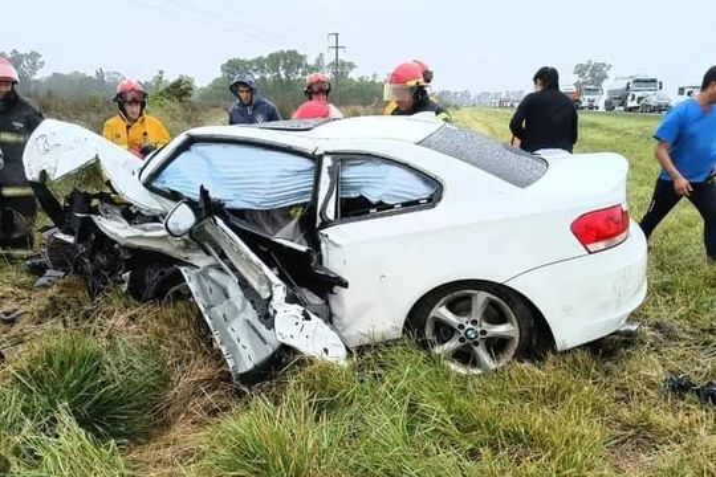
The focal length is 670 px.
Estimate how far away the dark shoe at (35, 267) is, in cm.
507.0
